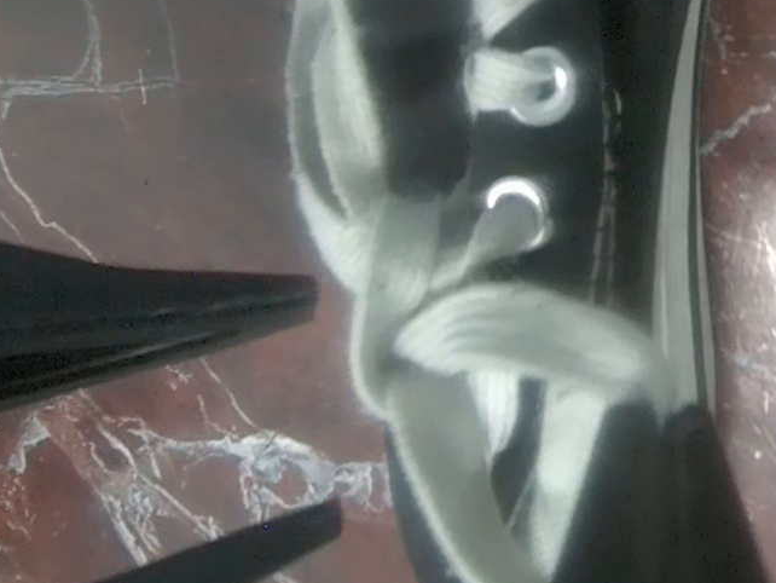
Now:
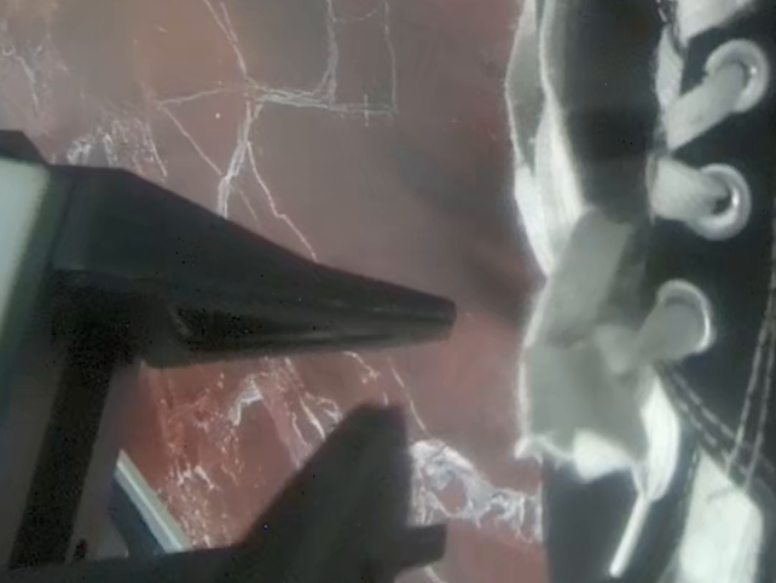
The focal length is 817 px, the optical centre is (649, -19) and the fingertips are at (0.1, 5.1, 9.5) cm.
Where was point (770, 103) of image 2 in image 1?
out of view
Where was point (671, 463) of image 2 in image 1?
[517, 379]
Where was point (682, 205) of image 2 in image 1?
[505, 93]
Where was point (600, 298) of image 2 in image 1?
[425, 223]
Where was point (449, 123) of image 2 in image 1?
[244, 85]
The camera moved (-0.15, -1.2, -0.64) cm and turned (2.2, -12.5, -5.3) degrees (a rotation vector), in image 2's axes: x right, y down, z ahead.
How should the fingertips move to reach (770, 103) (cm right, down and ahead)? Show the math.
Same point in image 1: out of view, so can't triangulate
Estimated depth ≈ 11.7 cm
Right of the camera ≈ 1.7 cm
Down from the camera ≈ 1.6 cm
Offset = (right, down, depth) − fingertips = (1.7, 1.6, 11.7) − (0.1, 5.1, 9.5) = (1.6, -3.5, 2.2) cm
Between the fingers? no
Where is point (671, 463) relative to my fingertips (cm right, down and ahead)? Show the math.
Same point in image 1: (517, 379)
Lens distortion: small, but non-square pixels can throw off triangulation
Estimated depth ≈ 12.7 cm
Right of the camera ≈ 0.4 cm
Down from the camera ≈ 7.0 cm
Offset = (right, down, depth) − fingertips = (0.4, 7.0, 12.7) − (0.1, 5.1, 9.5) = (0.3, 1.9, 3.2) cm
Between the fingers? no
